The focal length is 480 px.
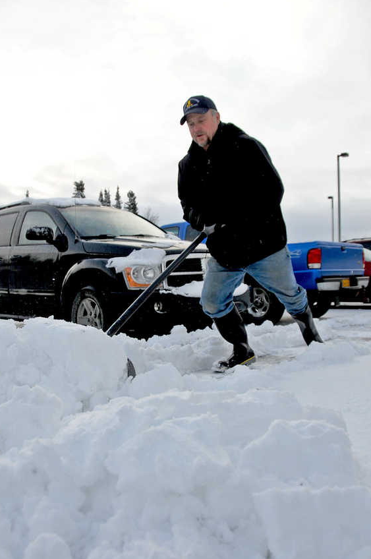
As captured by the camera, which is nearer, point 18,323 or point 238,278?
point 18,323

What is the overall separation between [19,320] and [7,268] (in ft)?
2.34

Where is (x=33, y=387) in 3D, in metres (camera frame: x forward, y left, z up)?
(2.02, 0.64, -0.45)

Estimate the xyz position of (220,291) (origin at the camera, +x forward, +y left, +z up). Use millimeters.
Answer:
(3718, -269, -89)

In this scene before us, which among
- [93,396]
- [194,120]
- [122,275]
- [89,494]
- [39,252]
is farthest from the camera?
[39,252]

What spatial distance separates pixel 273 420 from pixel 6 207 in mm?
5654

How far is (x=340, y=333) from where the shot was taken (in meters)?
5.43

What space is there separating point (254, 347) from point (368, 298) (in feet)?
20.4

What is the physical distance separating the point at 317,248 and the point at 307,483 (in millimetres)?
6269

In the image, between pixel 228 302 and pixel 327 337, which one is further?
pixel 327 337

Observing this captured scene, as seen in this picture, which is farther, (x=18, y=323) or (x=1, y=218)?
(x=1, y=218)

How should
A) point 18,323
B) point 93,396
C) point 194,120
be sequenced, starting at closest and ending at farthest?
point 93,396
point 18,323
point 194,120

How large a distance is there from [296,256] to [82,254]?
3.82m

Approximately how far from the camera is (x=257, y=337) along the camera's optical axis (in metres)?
4.80

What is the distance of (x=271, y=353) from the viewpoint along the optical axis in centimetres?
433

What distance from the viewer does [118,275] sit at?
173 inches

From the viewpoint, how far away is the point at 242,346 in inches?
152

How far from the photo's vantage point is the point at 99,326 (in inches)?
176

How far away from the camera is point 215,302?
3.77 meters

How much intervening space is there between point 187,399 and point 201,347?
2.63 m

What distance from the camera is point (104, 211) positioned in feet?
19.2

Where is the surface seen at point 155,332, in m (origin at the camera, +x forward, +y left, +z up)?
(4.45, 0.27, -0.49)

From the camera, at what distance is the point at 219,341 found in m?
4.49
